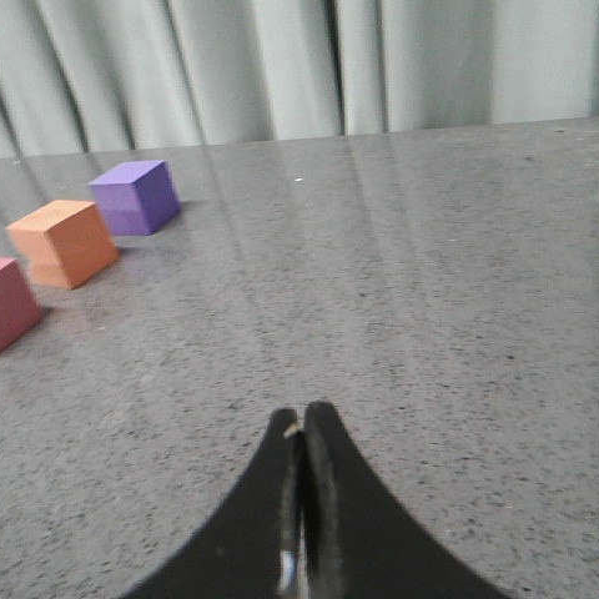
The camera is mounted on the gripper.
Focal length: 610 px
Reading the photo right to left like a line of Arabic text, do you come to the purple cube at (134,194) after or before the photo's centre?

After.

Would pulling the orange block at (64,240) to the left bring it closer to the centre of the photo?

No.

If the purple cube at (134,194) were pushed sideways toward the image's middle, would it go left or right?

Right.

